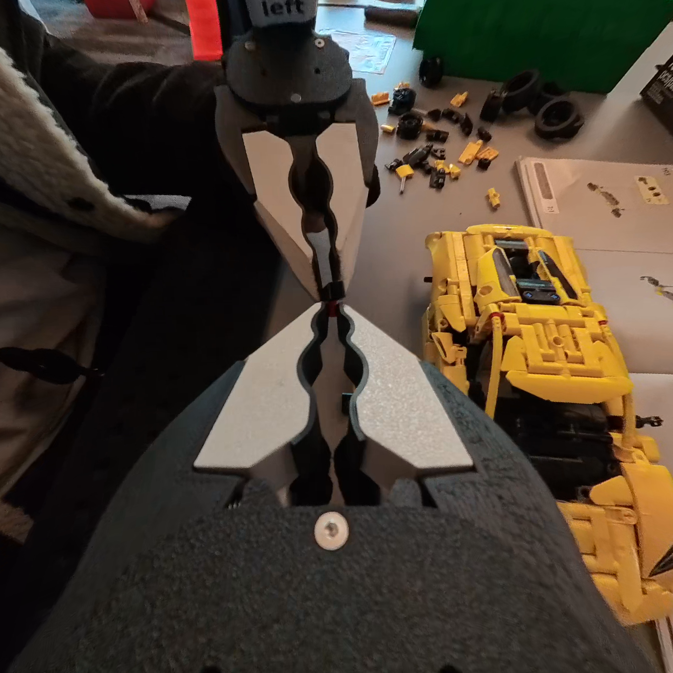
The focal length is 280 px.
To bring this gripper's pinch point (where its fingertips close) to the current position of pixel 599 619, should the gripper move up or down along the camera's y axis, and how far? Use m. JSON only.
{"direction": "down", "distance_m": 0.058}

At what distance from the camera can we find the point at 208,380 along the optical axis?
0.208 meters

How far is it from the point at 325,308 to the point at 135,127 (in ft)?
0.864

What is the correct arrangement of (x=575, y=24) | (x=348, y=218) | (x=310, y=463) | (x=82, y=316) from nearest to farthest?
1. (x=310, y=463)
2. (x=348, y=218)
3. (x=82, y=316)
4. (x=575, y=24)

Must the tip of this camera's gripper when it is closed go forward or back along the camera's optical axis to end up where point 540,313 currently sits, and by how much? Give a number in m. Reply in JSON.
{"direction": "forward", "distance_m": 0.025}

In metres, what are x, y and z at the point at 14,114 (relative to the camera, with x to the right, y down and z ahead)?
(-0.167, -0.116, 0.147)

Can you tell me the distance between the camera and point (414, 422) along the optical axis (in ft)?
0.243

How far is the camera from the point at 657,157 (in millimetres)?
338

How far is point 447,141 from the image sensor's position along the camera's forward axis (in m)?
0.358

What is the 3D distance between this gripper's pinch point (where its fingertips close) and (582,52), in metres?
0.516

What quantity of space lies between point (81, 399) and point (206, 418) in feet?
0.874

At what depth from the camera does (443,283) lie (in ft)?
0.716

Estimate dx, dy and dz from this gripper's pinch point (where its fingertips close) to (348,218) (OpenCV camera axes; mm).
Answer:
(7, -49, 1)

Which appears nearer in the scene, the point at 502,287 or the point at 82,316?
the point at 502,287

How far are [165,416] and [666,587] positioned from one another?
0.994 feet

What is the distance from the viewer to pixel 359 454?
0.072 meters

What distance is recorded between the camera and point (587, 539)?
149mm

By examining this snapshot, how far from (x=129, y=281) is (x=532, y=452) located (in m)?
0.354

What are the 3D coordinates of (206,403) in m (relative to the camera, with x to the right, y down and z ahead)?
(-0.037, 0.019, 0.080)

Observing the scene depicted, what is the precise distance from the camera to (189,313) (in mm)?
227

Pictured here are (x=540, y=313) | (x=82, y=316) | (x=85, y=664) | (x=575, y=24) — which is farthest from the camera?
(x=575, y=24)

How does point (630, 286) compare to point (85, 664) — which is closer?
point (85, 664)

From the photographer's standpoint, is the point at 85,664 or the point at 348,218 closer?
the point at 85,664

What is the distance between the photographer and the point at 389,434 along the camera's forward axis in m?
0.071

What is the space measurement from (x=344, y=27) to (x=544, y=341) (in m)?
0.635

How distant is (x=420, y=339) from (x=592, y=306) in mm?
123

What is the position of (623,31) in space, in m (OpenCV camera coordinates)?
(0.343, -0.365, 0.338)
